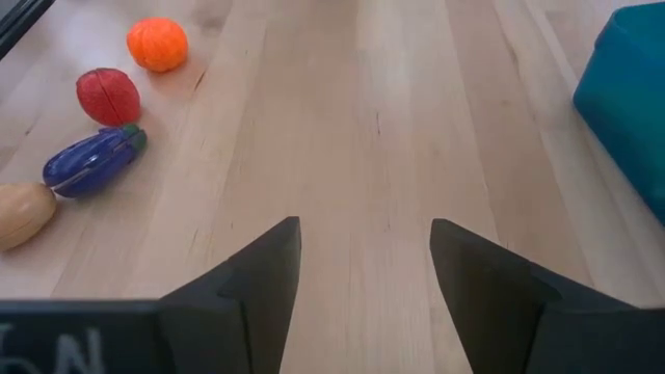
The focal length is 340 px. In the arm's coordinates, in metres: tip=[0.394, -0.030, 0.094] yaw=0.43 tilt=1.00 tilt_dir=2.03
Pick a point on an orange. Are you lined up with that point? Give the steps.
Orange: pixel (158, 46)
Going straight down, the gripper lands at: (359, 327)
Offset right in the picture ≈ -0.171 m
Offset up in the picture ≈ 0.235 m
Picture right, in the arm's axes = (cos(yaw), sin(yaw)) = (cos(0.43), sin(0.43)) = (0.909, 0.417)
Picture up, in the arm's axes = (-sin(yaw), cos(yaw)) = (-0.417, 0.909)
Move = offset right · picture right + offset up · picture up = -0.171 · (0.909, 0.417) + 0.235 · (-0.417, 0.909) = (-0.253, 0.142) m
Target = tip + move = (0.394, -0.030) + (-0.253, 0.142) = (0.141, 0.112) m
Distance to move = √((-0.253)² + 0.142²) = 0.290 m
Lined up (within 0.02 m)? 0.290 ≥ 0.02, so no
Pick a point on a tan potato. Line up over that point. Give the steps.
Tan potato: pixel (26, 197)
Going straight down, the gripper lands at: (359, 327)
Offset right in the picture ≈ -0.215 m
Offset up in the picture ≈ 0.076 m
Picture right, in the arm's axes = (cos(yaw), sin(yaw)) = (cos(0.43), sin(0.43)) = (0.909, 0.417)
Picture up, in the arm's axes = (-sin(yaw), cos(yaw)) = (-0.417, 0.909)
Move = offset right · picture right + offset up · picture up = -0.215 · (0.909, 0.417) + 0.076 · (-0.417, 0.909) = (-0.227, -0.021) m
Target = tip + move = (0.394, -0.030) + (-0.227, -0.021) = (0.167, -0.051) m
Distance to move = √((-0.227)² + (-0.021)²) = 0.228 m
Lined up before moving (within 0.02 m)? 0.228 ≥ 0.02, so no
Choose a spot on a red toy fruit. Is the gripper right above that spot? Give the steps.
Red toy fruit: pixel (107, 92)
Going straight down, the gripper lands at: (359, 327)
Offset right in the picture ≈ -0.191 m
Offset up in the picture ≈ 0.167 m
Picture right, in the arm's axes = (cos(yaw), sin(yaw)) = (cos(0.43), sin(0.43)) = (0.909, 0.417)
Picture up, in the arm's axes = (-sin(yaw), cos(yaw)) = (-0.417, 0.909)
Move = offset right · picture right + offset up · picture up = -0.191 · (0.909, 0.417) + 0.167 · (-0.417, 0.909) = (-0.243, 0.072) m
Target = tip + move = (0.394, -0.030) + (-0.243, 0.072) = (0.151, 0.042) m
Distance to move = √((-0.243)² + 0.072²) = 0.253 m
Lined up (within 0.02 m)? 0.253 ≥ 0.02, so no
